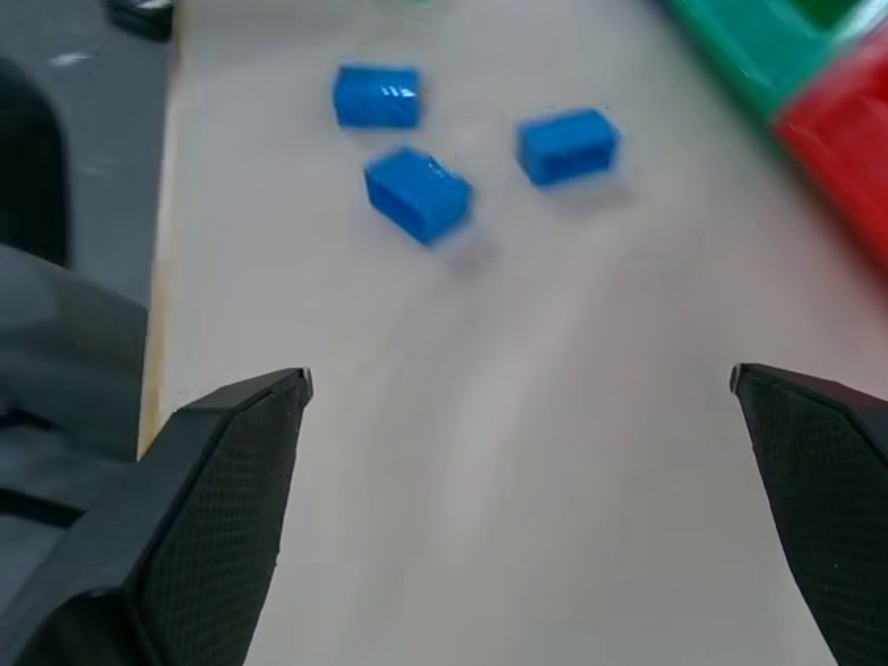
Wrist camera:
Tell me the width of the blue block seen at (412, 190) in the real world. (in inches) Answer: 1.0
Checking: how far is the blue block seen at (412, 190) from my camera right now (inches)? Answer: 8.0
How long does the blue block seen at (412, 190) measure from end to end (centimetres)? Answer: 3.6
